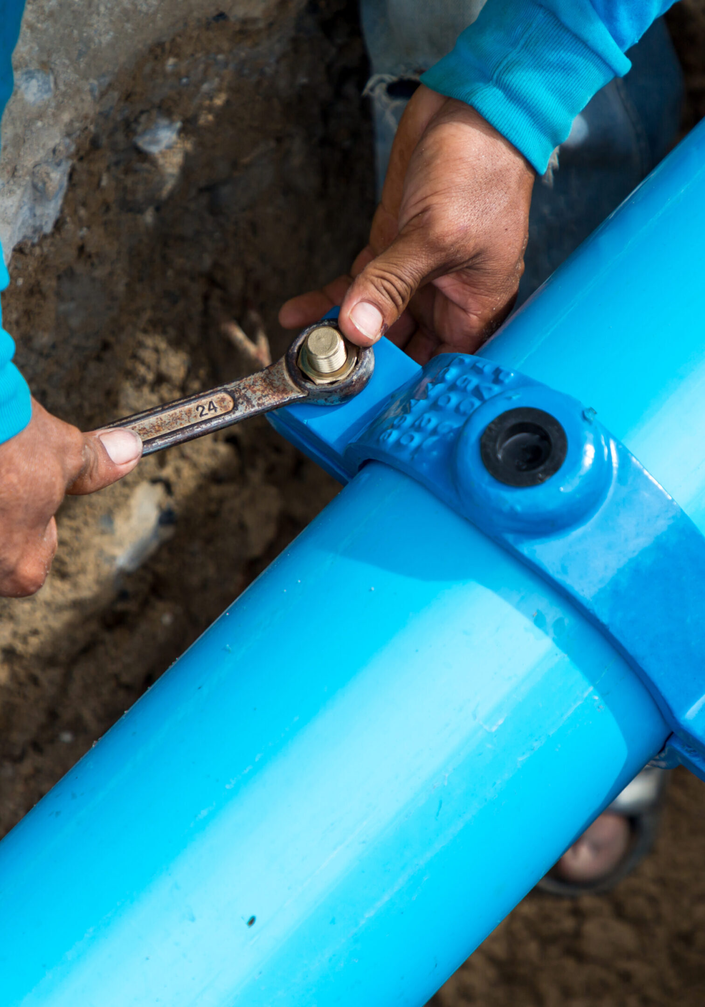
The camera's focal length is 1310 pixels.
Prompt: Does the black rubber plug at <524, 447> measure wider than 9 cm across?
Response: No

Prompt: In this picture, how far from the camera is the black rubber plug at <524, 447>?
Response: 56.5 cm or so.

